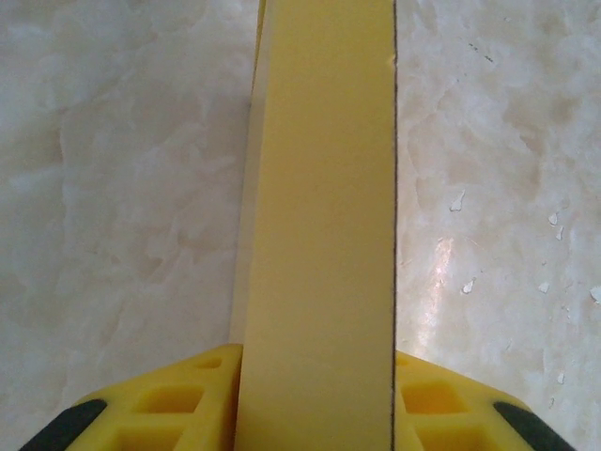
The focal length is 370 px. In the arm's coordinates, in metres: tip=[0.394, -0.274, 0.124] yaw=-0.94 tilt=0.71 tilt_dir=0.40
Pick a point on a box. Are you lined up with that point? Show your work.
Box: pixel (319, 216)
Where the gripper would land if lowered vertically: (297, 363)
Offset right in the picture ≈ -0.003 m
Offset up in the picture ≈ 0.030 m
Picture right, in the arm's axes = (cos(yaw), sin(yaw)) = (cos(-0.94), sin(-0.94)) = (0.590, -0.808)
Picture up, in the arm's axes = (-sin(yaw), cos(yaw)) = (0.808, 0.590)
Move = offset right × picture right + offset up × picture up = -0.003 × (0.590, -0.808) + 0.030 × (0.808, 0.590) = (0.022, 0.020) m
New position = tip + move = (0.394, -0.274) + (0.022, 0.020) = (0.416, -0.254) m
Length of the move = √(0.022² + 0.020²) = 0.030 m
Lined up (within 0.02 m)? 0.030 ≥ 0.02, so no
